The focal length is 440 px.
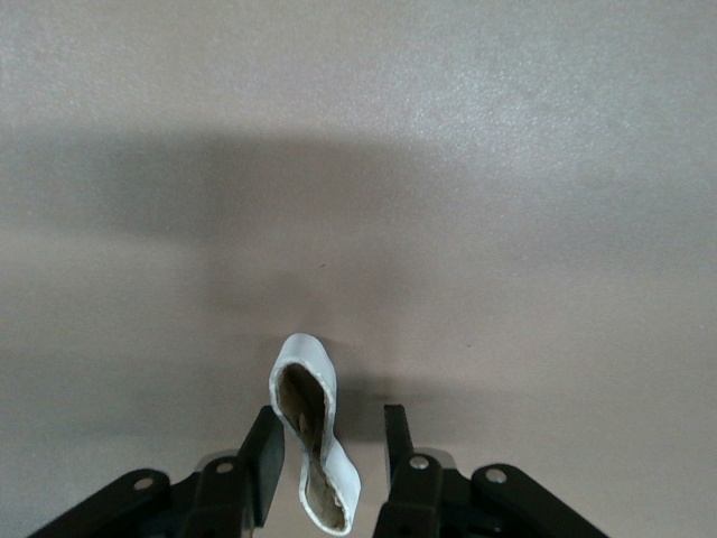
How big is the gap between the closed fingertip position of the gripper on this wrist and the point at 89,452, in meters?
0.095

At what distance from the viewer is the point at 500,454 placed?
16.6 cm

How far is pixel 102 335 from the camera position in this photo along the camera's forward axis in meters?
0.152

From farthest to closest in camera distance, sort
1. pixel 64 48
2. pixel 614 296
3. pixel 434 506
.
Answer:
pixel 614 296 > pixel 64 48 > pixel 434 506

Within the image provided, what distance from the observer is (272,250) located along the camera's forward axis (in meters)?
0.144

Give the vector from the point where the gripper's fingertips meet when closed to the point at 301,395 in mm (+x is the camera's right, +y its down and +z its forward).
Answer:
(-10, -16, -11)

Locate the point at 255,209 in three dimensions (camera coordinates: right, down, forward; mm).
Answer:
(-34, -20, 140)

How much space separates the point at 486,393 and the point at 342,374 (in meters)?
0.053

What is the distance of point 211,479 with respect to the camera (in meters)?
0.111

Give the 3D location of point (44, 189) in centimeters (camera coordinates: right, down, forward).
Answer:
(-10.2, -2.6, 13.8)

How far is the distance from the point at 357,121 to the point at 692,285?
0.126m

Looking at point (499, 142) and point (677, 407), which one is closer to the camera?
point (499, 142)

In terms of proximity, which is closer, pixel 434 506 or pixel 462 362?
pixel 434 506

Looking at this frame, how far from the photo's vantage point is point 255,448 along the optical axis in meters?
0.128

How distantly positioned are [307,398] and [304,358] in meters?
0.023

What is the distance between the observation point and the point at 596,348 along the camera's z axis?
0.154 meters

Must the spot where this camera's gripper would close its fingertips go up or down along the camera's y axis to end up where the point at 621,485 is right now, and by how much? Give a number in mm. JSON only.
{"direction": "down", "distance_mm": 26}

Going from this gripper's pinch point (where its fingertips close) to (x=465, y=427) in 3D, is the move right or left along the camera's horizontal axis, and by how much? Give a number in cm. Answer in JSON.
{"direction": "right", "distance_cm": 5.0}

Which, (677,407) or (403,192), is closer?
(403,192)

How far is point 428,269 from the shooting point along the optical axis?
145 millimetres

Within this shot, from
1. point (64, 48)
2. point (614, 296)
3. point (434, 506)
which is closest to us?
point (434, 506)

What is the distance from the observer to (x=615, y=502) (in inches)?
6.81

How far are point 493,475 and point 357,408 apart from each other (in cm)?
6.3

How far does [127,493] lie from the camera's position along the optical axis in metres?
0.103

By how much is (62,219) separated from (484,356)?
0.150 m

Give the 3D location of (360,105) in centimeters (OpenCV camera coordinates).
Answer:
(0.0, -5.0, 13.1)
